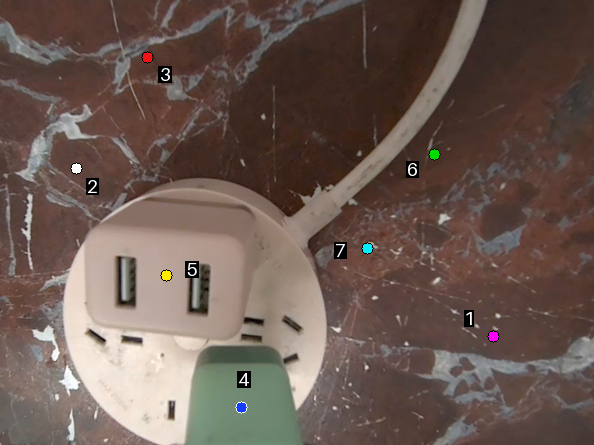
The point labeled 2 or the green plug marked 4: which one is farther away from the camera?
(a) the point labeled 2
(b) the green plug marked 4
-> a
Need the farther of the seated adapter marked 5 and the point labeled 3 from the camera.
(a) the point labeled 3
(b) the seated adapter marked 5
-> a
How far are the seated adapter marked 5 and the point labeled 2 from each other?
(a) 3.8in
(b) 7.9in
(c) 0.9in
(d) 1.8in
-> a
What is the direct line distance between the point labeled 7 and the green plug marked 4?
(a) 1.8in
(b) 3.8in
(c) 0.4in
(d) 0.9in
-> b
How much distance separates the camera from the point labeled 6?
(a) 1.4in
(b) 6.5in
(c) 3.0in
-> b
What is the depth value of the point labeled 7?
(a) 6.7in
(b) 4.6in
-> a
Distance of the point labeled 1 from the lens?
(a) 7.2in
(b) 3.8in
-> a
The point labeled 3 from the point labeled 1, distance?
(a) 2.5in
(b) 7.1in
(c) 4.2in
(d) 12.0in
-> b
